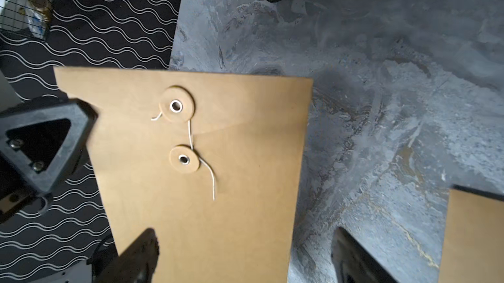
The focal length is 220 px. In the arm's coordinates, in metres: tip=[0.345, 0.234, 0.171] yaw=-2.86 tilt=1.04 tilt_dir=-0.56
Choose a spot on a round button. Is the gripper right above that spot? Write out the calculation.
Round button: pixel (184, 158)
Spot straight below the gripper: (379, 207)
Offset right in the picture: about -0.079 m
Offset up in the picture: about 0.036 m
Picture right, in the arm's axes = (cos(yaw), sin(yaw)) = (cos(-2.86), sin(-2.86)) = (-0.961, -0.278)
Picture up, in the arm's axes = (-sin(yaw), cos(yaw)) = (0.278, -0.961)
Move = offset right * picture right + offset up * picture up = -0.079 * (-0.961, -0.278) + 0.036 * (0.278, -0.961) = (0.086, -0.013) m
Goal = tip + move = (0.345, 0.234) + (0.086, -0.013) = (0.431, 0.221) m
Distance to move = sqrt(0.086^2 + (-0.013)^2) = 0.087 m
Lined up (within 0.02 m)? 0.087 >= 0.02, so no
